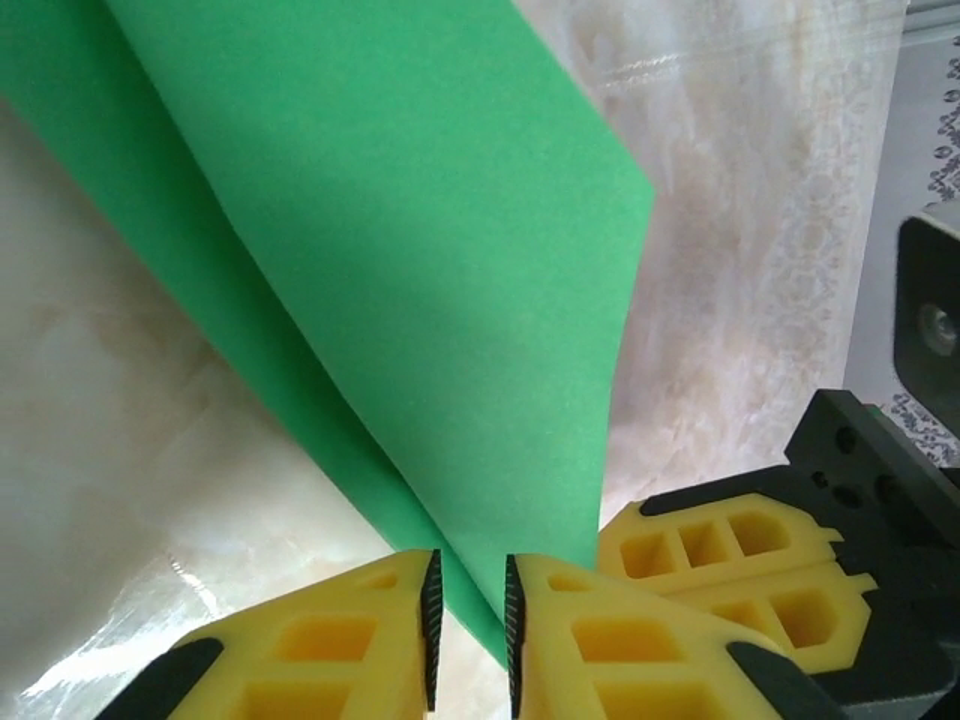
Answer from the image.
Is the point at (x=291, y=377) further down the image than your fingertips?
no
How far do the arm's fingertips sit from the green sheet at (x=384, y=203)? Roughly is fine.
approximately 6 centimetres
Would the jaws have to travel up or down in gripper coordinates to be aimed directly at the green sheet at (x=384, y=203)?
up
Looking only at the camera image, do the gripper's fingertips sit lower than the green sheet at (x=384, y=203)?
yes
